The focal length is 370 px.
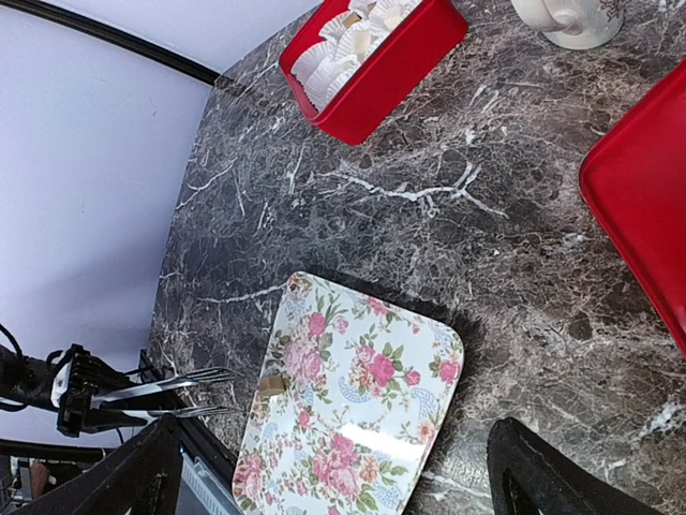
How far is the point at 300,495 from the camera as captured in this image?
1.028 ft

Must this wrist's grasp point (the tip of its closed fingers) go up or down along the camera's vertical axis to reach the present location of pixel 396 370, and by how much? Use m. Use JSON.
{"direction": "down", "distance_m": 0.036}

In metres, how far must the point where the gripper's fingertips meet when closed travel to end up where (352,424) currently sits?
0.219

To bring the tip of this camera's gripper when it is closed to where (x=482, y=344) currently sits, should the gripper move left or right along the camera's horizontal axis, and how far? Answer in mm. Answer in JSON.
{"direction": "right", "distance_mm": 101}

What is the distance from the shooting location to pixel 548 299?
0.670 ft

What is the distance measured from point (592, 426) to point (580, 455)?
0.019 meters

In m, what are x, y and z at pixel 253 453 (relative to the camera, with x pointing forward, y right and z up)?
(0.381, -0.093, -0.227)

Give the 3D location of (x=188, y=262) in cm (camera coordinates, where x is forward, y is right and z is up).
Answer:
(65.4, -27.3, -0.8)

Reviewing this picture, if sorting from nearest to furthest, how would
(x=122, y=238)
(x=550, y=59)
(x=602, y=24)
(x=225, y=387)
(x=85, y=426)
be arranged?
(x=602, y=24) < (x=550, y=59) < (x=85, y=426) < (x=225, y=387) < (x=122, y=238)

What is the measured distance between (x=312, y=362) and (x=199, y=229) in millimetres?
406

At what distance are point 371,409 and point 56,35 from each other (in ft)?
3.285

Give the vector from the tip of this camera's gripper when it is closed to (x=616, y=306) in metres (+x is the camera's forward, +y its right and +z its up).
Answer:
(0.077, 0.166, 0.024)

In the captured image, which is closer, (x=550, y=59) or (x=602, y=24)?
(x=602, y=24)

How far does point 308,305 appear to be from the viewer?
37.0 cm

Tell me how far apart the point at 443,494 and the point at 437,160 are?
26.1 centimetres

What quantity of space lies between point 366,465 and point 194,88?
92.8cm

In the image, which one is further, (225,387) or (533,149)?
(225,387)

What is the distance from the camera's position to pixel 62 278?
2.173ft

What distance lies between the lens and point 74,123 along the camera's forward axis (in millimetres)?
658

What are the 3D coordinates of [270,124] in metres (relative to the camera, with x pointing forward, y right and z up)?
(0.529, -0.095, 0.202)

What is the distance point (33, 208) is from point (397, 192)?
30.32 inches

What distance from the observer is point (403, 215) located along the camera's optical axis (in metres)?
0.307

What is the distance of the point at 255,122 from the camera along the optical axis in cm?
57.0

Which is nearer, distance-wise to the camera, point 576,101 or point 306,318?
point 576,101

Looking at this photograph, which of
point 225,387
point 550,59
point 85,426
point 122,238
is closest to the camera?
point 550,59

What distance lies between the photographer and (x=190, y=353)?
1.868ft

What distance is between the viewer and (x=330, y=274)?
358 mm
